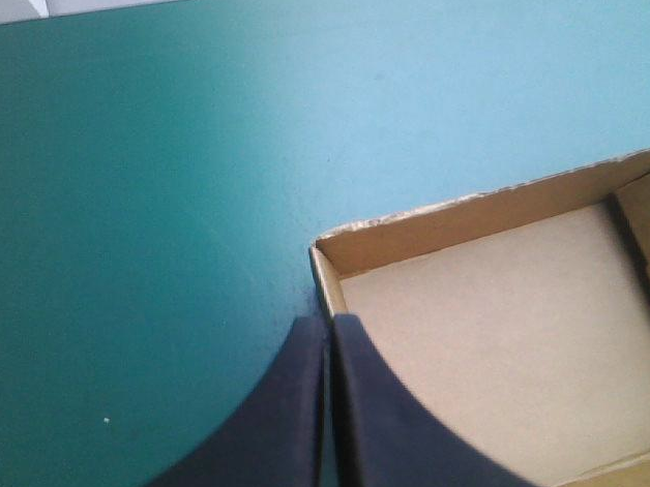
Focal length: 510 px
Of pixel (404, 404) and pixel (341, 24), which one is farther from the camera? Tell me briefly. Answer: Pixel (341, 24).
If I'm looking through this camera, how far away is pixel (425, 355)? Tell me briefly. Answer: 38.0 centimetres from the camera.
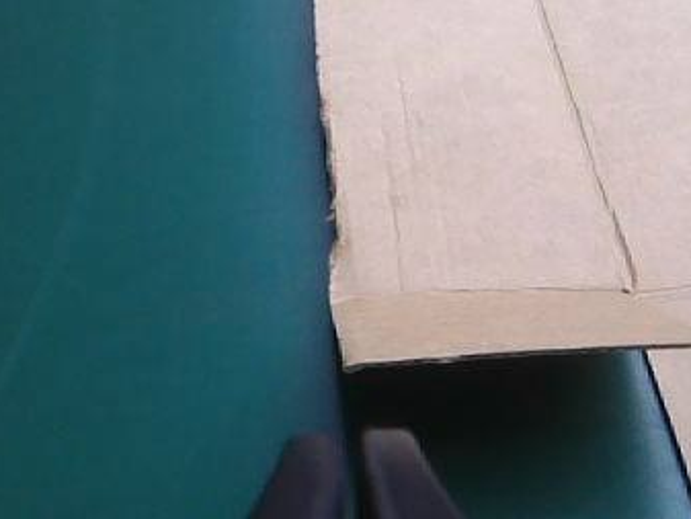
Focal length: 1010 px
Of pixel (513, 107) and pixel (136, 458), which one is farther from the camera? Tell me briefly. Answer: Pixel (513, 107).
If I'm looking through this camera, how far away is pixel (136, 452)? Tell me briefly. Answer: 31.2 centimetres from the camera.
